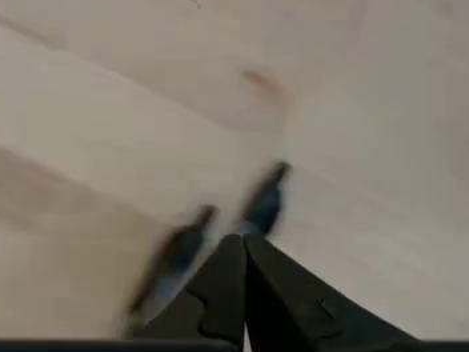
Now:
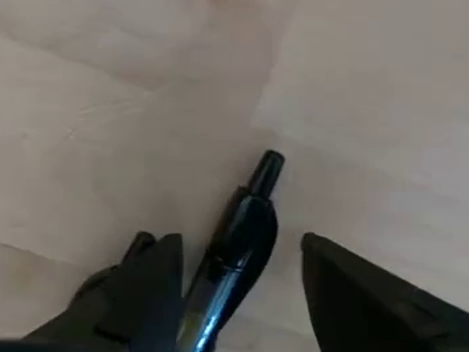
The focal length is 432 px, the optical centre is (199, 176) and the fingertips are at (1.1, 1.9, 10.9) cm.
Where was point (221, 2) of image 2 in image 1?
[263, 89]
